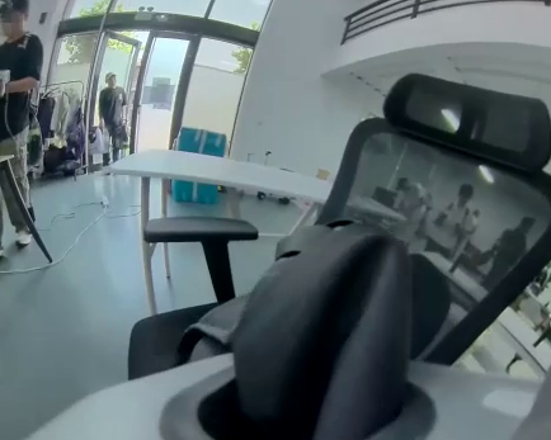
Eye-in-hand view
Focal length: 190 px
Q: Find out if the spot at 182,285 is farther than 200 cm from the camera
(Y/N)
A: N
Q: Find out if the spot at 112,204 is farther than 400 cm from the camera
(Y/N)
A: N
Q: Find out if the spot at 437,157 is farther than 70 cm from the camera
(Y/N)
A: N
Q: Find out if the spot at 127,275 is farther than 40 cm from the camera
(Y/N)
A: Y
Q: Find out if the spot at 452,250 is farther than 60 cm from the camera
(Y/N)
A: N
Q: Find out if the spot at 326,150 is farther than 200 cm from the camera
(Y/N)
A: Y
